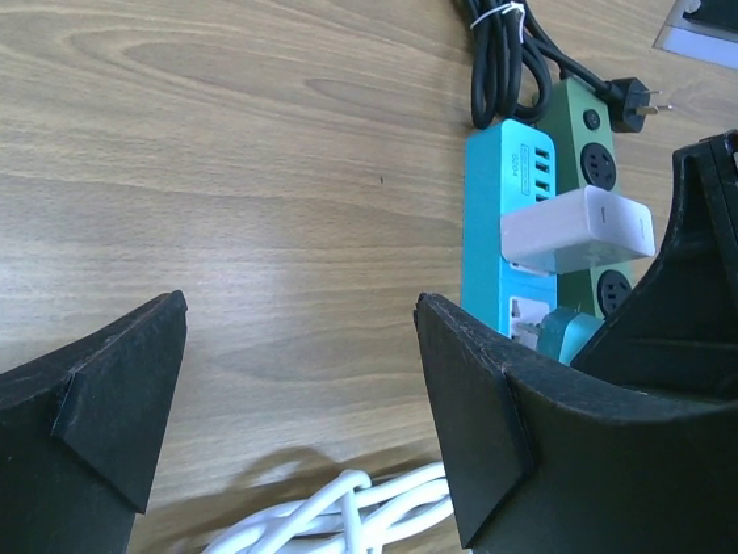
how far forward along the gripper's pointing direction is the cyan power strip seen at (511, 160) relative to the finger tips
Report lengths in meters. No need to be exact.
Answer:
Around 0.15 meters to go.
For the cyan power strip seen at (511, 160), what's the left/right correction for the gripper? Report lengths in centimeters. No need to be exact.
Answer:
From here, 12 centimeters right.
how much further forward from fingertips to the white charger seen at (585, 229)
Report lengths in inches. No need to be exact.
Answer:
3 inches or so.
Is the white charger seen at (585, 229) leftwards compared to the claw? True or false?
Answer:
False.
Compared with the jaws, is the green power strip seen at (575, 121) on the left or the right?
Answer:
Hmm, right.
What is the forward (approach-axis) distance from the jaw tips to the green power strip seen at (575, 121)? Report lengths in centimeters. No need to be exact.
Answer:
It's 20 centimeters.
